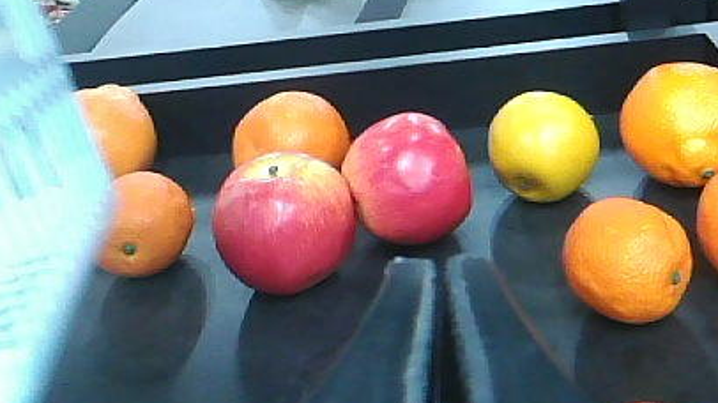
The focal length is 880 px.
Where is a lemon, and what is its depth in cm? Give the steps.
Position in the image: (545, 142)
Edge pixels: (504, 106), (581, 183)
Size in the image = sqrt((581 - 504)^2 + (183 - 106)^2) = 109 px
Physical size: about 8.0 cm
Depth = focal length * physical size / size in the image = 880 * 8.0 / 109 = 64.6 cm
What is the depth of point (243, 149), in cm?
68.9
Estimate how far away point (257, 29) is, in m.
1.15
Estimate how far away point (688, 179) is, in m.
0.63
